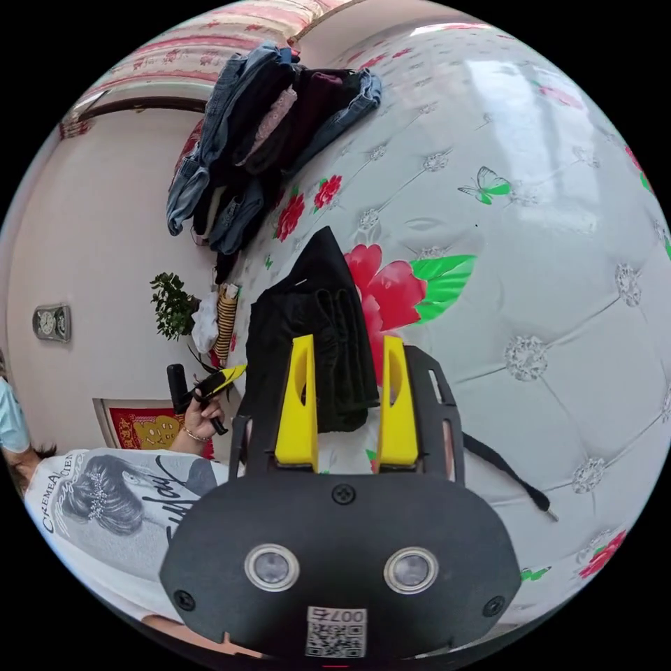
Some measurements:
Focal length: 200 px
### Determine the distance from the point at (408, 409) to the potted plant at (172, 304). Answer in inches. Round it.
Best guess: 47 in.

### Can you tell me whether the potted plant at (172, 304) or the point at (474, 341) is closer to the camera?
The point at (474, 341), it seems.

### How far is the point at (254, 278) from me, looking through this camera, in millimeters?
Roughly 541 mm from the viewpoint.

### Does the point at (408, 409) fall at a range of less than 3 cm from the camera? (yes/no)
No

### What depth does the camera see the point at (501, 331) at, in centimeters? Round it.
About 11 cm from the camera.

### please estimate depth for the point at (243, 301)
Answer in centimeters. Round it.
Around 61 cm.

